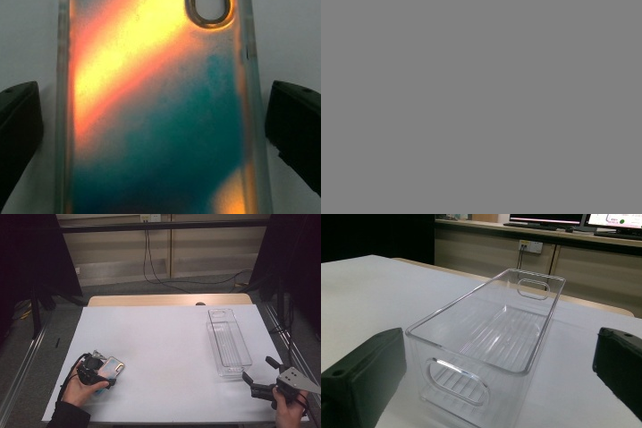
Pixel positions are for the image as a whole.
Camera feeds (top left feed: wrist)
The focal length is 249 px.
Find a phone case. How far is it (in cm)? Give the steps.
Position in the image: (155, 94)
Endpoints: (57, 76), (258, 76)
Size in pixels = 258 - 57 = 201 px
Physical size ≈ 9.0 cm
Distance = focal length · physical size / size in pixels = 249 · 9.0 / 201 = 11.1 cm
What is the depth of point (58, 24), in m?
0.112
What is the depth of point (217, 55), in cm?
11.1
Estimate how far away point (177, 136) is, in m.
0.107
